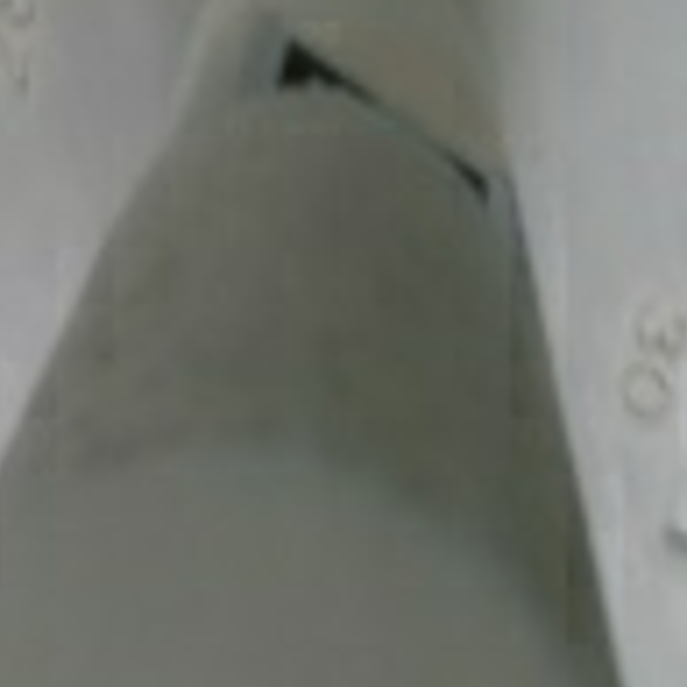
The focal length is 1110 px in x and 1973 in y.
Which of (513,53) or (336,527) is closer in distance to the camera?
(336,527)

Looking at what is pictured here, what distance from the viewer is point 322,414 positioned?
0.164ft

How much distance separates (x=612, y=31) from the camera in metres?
0.14

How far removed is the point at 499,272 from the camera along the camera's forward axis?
7.9 cm

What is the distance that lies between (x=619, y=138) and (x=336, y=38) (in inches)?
1.71

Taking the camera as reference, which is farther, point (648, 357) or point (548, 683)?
point (648, 357)

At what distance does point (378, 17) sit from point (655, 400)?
1.99 inches

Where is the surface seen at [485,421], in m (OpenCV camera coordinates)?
(0.007, 0.002, 0.057)

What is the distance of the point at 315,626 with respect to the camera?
0.05 m

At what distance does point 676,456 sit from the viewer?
14.9 cm

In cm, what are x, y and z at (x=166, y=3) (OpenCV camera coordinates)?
(-2.2, -2.3, 13.8)

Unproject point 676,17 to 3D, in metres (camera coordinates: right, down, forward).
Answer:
(0.040, -0.022, 0.137)

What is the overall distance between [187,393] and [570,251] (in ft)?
0.33

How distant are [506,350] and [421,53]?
57 mm

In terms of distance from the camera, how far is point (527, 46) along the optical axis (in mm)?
138

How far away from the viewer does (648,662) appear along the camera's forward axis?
0.507 feet

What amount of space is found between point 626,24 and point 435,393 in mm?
90

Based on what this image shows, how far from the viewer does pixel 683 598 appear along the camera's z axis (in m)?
0.15

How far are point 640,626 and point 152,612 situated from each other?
0.12m

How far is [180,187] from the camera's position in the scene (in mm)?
72

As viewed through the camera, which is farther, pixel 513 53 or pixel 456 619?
pixel 513 53
